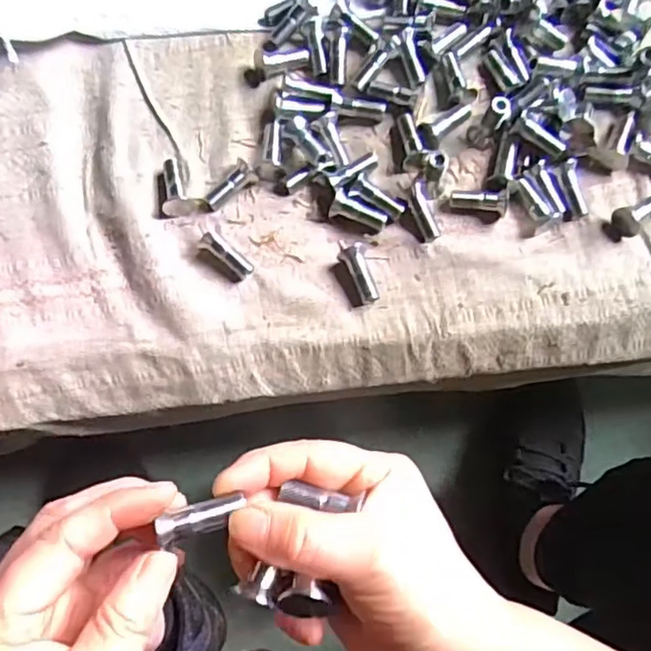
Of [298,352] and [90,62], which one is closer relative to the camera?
[298,352]

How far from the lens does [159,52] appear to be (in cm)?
42.9

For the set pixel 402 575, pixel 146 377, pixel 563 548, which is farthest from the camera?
pixel 563 548

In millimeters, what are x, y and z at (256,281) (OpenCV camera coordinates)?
(-43, -27, 390)

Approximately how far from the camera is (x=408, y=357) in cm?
39.3

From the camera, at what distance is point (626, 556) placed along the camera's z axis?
0.415m

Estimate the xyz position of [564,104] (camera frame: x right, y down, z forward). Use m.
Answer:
(0.150, -0.139, 0.396)

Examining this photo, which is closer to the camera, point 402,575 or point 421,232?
point 402,575

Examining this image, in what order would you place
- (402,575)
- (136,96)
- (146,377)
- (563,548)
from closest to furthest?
(402,575)
(146,377)
(136,96)
(563,548)

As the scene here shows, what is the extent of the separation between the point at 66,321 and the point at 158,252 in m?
0.070

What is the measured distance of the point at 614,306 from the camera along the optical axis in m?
0.391

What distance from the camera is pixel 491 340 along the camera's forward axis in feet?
1.286

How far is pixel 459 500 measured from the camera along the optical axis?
2.196 ft

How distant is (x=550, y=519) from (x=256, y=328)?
0.311 m

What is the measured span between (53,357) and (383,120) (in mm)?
256

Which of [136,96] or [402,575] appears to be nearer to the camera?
[402,575]

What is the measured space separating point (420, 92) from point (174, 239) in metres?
0.188

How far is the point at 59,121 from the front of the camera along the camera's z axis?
1.371ft

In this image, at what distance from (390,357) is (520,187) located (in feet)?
0.442

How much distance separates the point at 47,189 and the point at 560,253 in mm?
330

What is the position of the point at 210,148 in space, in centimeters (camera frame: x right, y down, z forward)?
(-7.5, -11.6, 41.2)

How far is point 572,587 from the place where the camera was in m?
0.474

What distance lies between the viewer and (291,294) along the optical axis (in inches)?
15.27
